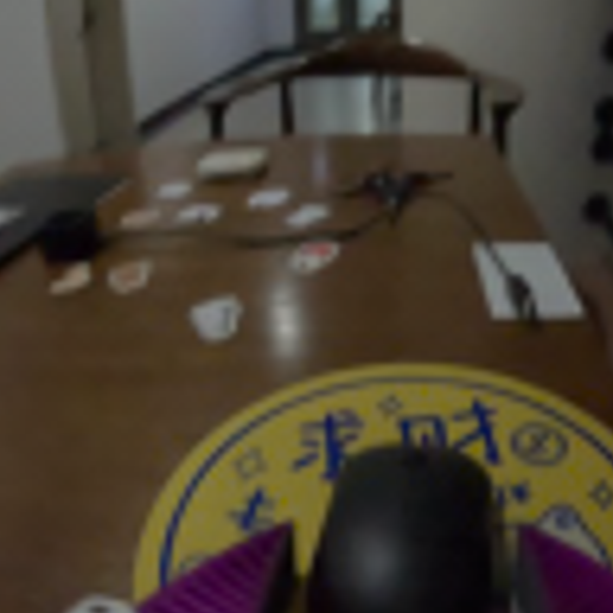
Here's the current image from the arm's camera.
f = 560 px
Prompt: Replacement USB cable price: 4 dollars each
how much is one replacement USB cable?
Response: One replacement USB cable costs 4 dollars.

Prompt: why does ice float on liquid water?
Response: Ice is less dense than liquid water because water expands as it freezes.

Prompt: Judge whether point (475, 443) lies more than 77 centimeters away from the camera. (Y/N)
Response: N

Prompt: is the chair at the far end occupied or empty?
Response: Empty, nobody in it

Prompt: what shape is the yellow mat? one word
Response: Round

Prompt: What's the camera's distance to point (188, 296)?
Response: That's 54.0 centimeters.

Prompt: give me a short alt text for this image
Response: A gripper's view of a brown wooden table with a yellow mat, scattered small cutouts and a black cable.

